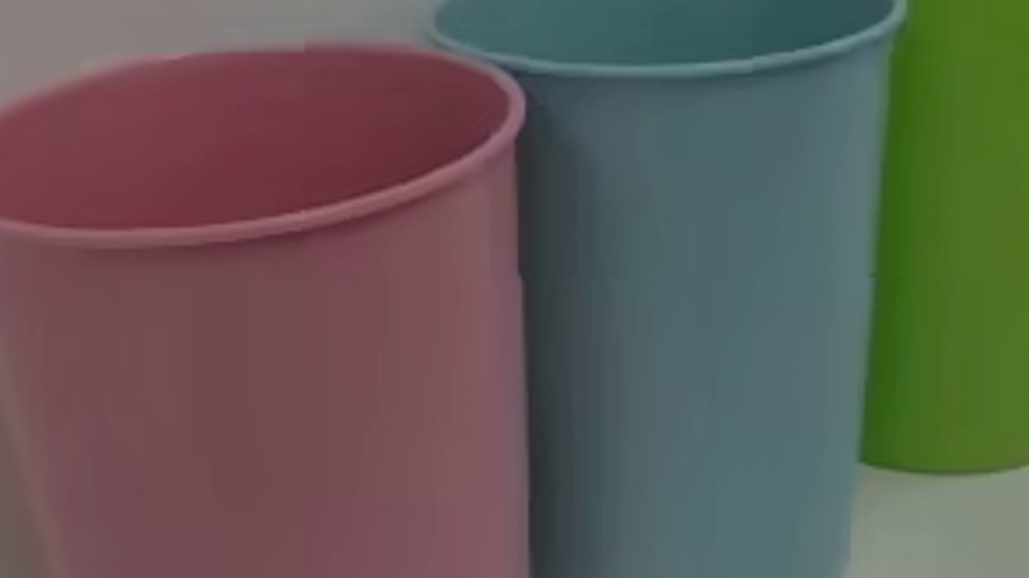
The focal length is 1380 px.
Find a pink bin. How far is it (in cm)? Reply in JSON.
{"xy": [264, 397], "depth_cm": 34.2}
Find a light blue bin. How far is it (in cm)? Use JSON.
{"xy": [698, 187], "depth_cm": 42.6}
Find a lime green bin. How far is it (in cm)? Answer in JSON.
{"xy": [1016, 78], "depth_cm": 51.6}
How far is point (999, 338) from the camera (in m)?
0.56
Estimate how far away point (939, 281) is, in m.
0.55
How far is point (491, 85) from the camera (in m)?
0.41
